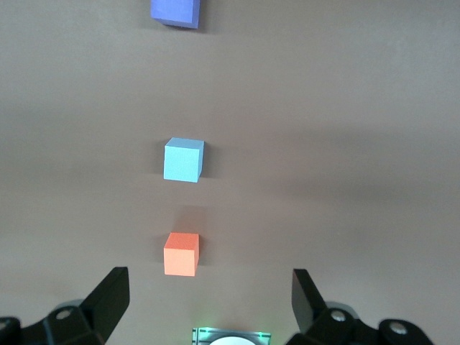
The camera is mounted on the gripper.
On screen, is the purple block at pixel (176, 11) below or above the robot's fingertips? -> In the 2D image, the purple block at pixel (176, 11) is above the robot's fingertips.
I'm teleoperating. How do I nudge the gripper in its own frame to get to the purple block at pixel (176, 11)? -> It's 6.6 centimeters left, 26.2 centimeters up and 26.2 centimeters forward in the gripper's frame.
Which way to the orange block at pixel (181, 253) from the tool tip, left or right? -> Left!
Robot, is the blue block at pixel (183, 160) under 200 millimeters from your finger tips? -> no
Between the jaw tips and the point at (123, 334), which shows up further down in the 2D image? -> In the 2D image, the point at (123, 334) appears further down.
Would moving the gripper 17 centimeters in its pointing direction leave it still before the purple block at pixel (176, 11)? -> yes
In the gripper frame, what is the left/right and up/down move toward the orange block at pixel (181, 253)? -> To center the orange block at pixel (181, 253) on the tool axis, the gripper moves 8.4 centimeters left and 13.8 centimeters down.
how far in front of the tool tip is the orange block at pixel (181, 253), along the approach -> Close to 36.4 centimeters.
